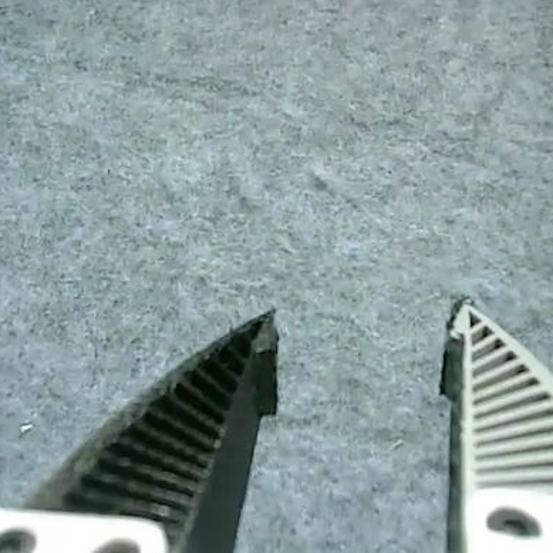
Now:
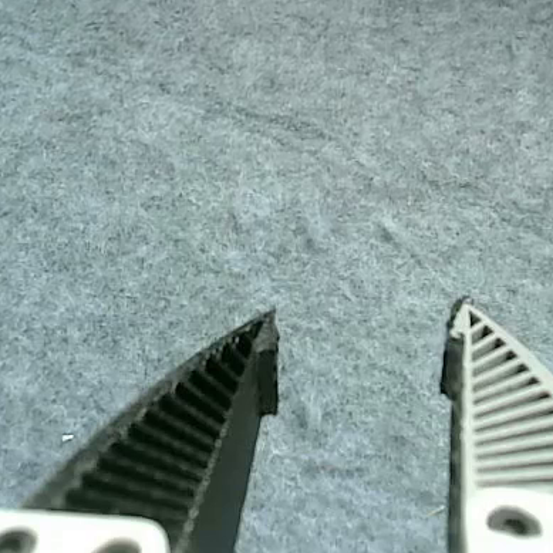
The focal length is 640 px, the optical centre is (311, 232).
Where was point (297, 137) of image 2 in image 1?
[221, 97]
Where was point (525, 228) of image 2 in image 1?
[457, 157]
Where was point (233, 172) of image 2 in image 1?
[160, 142]
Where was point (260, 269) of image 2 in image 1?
[198, 235]
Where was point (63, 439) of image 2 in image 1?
[22, 430]
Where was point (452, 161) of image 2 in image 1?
[379, 99]
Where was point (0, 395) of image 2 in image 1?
out of view
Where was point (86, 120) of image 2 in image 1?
[4, 109]
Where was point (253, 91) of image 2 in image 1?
[171, 56]
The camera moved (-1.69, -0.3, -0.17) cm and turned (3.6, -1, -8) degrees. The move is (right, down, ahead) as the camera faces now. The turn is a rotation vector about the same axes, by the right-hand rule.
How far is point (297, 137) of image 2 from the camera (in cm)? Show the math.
In image 1: (221, 97)
Lens distortion: small
Corrected for the turn = (221, 97) rotated by (-3.6, 1, 8) degrees = (250, 128)
Parallax in x = 250 - 297 = -47 px
Pixels from centre = 250 - 311 = -61 px
Depth = (focal length * move right - pixels from centre * move ahead) / parallax = (640 * (-1.69) - (-61) * (-0.17)) / (-47) = (-1081.6 - 10.37) / (-47) = -1091.97 / (-47) = 23.2 cm
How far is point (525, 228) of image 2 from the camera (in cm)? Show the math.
In image 1: (457, 157)
Lens distortion: small
Corrected for the turn = (457, 157) rotated by (-3.6, 1, 8) degrees = (474, 219)
Parallax in x = 474 - 525 = -51 px
Pixels from centre = 474 - 311 = 163 px
Depth = (focal length * move right - pixels from centre * move ahead) / parallax = (640 * (-1.69) - 163 * (-0.17)) / (-51) = (-1081.6 - (-27.71)) / (-51) = -1053.89 / (-51) = 20.7 cm
